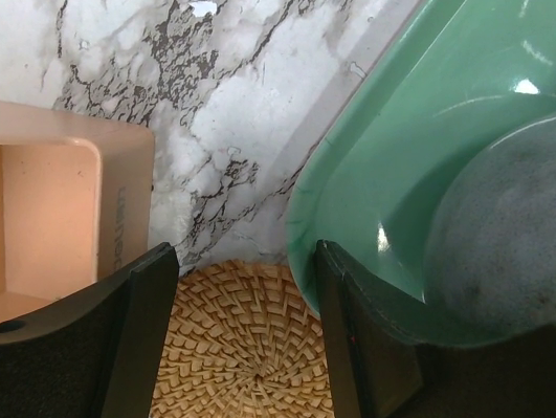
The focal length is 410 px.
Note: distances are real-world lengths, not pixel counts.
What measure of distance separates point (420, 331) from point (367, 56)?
9.9 centimetres

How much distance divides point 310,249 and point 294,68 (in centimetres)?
6.6

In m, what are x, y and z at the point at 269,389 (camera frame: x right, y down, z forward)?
(-0.004, 0.076, 0.174)

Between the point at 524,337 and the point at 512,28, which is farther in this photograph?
the point at 512,28

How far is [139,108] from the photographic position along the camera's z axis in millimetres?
150

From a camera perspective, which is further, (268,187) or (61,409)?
(268,187)

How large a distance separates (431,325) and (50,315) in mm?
73

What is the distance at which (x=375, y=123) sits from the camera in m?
0.143

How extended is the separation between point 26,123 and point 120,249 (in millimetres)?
50

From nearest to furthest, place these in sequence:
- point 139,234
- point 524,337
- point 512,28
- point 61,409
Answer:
point 524,337
point 61,409
point 512,28
point 139,234

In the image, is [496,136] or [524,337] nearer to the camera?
[524,337]

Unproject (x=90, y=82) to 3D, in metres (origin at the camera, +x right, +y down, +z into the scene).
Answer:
(-0.070, -0.047, 0.148)

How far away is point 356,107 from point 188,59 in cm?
6.1

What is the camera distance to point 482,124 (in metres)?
0.140

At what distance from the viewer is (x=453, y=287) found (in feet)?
0.374

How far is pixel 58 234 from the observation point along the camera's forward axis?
0.165 meters

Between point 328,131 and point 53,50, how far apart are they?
10.5cm

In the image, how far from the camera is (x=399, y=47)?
13.5 cm

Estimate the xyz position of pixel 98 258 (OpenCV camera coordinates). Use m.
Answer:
(-0.055, 0.015, 0.124)

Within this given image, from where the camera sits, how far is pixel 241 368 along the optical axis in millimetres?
172

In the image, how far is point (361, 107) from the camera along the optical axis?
0.464ft

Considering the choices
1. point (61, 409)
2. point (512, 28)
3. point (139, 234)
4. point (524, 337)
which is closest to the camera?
point (524, 337)

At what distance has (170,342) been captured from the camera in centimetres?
17.2
